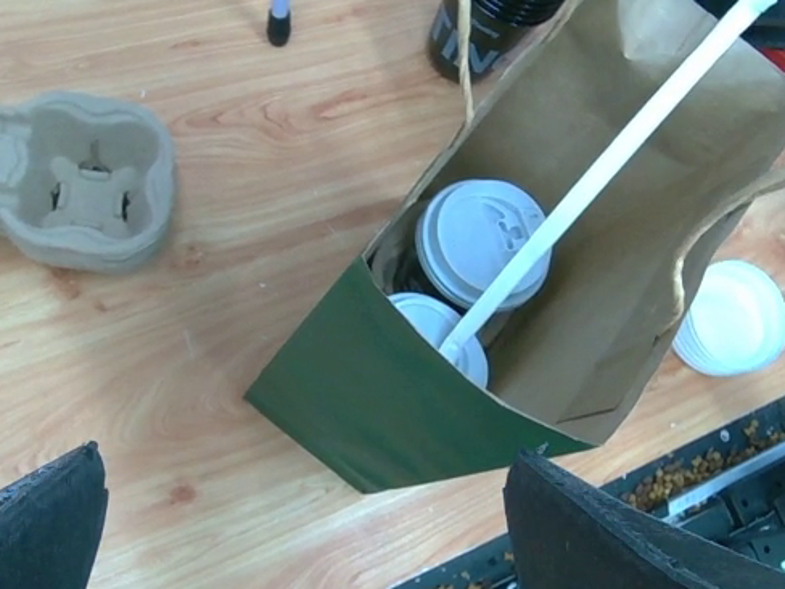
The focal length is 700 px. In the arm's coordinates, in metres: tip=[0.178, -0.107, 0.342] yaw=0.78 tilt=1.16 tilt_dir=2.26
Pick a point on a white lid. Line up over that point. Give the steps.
White lid: at (428, 309)
Spot straight below the gripper: (200, 529)
Offset right in the picture ≈ 0.115 m
Offset up in the picture ≈ 0.119 m
Picture right, in the arm's axes = (cos(yaw), sin(yaw)) = (cos(0.78), sin(0.78)) = (0.711, 0.703)
Picture up, in the arm's axes = (-sin(yaw), cos(yaw)) = (-0.703, 0.711)
Move = offset right × picture right + offset up × picture up = 0.115 × (0.711, 0.703) + 0.119 × (-0.703, 0.711) = (-0.002, 0.165) m
Target = tip + move = (0.178, -0.107) + (-0.002, 0.165) = (0.176, 0.058) m
Distance to move = √((-0.002)² + 0.165²) = 0.165 m
Lined up before the move (within 0.02 m)? 0.165 ≥ 0.02, so no
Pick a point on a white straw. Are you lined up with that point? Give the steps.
White straw: at (676, 82)
Spot straight below the gripper: (200, 529)
Offset right in the picture ≈ 0.175 m
Offset up in the picture ≈ 0.178 m
Picture right, in the arm's axes = (cos(yaw), sin(yaw)) = (cos(0.78), sin(0.78)) = (0.711, 0.703)
Picture up, in the arm's axes = (-sin(yaw), cos(yaw)) = (-0.703, 0.711)
Move = offset right × picture right + offset up × picture up = 0.175 × (0.711, 0.703) + 0.178 × (-0.703, 0.711) = (-0.001, 0.250) m
Target = tip + move = (0.178, -0.107) + (-0.001, 0.250) = (0.177, 0.143) m
Distance to move = √((-0.001)² + 0.250²) = 0.250 m
Lined up (within 0.02 m)? 0.250 ≥ 0.02, so no
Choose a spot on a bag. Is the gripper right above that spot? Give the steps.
Bag: at (357, 388)
Spot straight below the gripper: (200, 529)
Offset right in the picture ≈ 0.060 m
Offset up in the picture ≈ 0.059 m
Picture right, in the arm's axes = (cos(yaw), sin(yaw)) = (cos(0.78), sin(0.78)) = (0.711, 0.703)
Picture up, in the arm's axes = (-sin(yaw), cos(yaw)) = (-0.703, 0.711)
Move = offset right × picture right + offset up × picture up = 0.060 × (0.711, 0.703) + 0.059 × (-0.703, 0.711) = (0.001, 0.084) m
Target = tip + move = (0.178, -0.107) + (0.001, 0.084) = (0.179, -0.023) m
Distance to move = √(0.001² + 0.084²) = 0.084 m
Lined up (within 0.02 m)? 0.084 ≥ 0.02, so no
